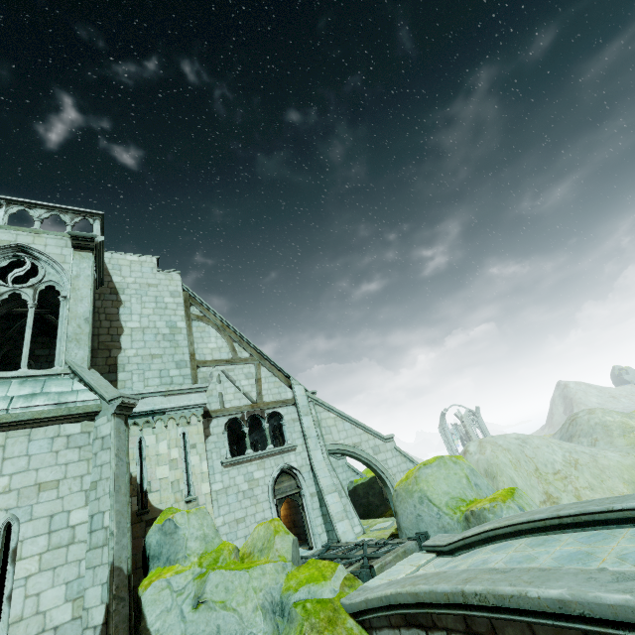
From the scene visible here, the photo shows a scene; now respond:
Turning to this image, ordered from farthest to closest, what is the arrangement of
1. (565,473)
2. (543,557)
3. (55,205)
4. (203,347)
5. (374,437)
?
(565,473)
(374,437)
(203,347)
(55,205)
(543,557)

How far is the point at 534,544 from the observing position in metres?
6.08

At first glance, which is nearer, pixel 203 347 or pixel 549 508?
pixel 549 508

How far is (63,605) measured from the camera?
6.35 metres

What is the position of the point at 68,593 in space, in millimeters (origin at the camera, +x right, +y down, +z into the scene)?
(-5058, 5623, 6461)

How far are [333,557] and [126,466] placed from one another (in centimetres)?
749

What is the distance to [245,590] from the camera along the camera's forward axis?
6832 millimetres

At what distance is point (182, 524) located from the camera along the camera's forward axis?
8.20m

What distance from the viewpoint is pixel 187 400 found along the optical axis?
1236 cm

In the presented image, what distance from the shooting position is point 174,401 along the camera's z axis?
39.8 ft

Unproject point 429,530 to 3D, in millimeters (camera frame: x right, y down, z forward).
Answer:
(3510, 6693, 9984)

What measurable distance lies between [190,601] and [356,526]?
886 cm

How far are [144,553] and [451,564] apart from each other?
25.8 ft

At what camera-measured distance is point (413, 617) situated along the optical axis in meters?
5.23

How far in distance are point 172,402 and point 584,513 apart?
12141 millimetres

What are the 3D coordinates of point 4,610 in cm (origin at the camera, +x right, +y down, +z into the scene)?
(-590, 552, 598)

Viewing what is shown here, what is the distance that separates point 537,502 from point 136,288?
141 ft

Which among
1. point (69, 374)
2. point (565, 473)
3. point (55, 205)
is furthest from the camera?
point (565, 473)

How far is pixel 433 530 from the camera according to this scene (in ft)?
32.5

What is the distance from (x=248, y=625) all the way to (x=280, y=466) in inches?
296

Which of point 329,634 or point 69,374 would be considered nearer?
point 329,634

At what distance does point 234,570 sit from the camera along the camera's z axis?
281 inches

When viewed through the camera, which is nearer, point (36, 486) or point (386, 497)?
point (36, 486)
